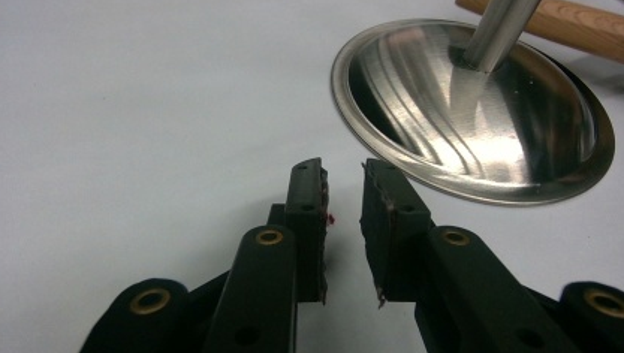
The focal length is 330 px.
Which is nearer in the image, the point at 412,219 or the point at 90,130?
the point at 412,219

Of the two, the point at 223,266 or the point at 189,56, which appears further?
the point at 189,56

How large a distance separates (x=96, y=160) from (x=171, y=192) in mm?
38

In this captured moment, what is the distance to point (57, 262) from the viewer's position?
0.111 meters

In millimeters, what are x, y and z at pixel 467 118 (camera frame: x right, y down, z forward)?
(78, -29, 162)

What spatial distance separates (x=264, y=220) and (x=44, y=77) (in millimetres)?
145

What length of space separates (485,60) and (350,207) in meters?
0.106

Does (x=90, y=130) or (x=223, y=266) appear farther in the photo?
(x=90, y=130)

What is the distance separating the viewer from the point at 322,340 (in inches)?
3.97

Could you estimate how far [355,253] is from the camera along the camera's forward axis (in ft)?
0.390

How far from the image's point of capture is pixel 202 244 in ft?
0.387

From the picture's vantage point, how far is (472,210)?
0.133 metres

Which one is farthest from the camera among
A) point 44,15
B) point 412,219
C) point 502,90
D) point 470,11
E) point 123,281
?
point 470,11

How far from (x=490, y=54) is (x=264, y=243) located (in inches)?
6.09

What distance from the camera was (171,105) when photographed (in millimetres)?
160

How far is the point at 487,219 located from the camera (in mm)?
131

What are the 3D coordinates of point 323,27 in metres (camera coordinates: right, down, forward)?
(0.008, -0.097, 0.211)

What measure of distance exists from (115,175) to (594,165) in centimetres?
21.2

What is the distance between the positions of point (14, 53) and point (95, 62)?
44 mm

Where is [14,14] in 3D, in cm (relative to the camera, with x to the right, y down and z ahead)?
(-18.3, -10.0, 19.9)

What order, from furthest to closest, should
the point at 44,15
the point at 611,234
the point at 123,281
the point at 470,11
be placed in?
the point at 470,11, the point at 44,15, the point at 611,234, the point at 123,281

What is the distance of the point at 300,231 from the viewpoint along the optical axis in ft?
0.230

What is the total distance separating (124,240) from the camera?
11.7 cm
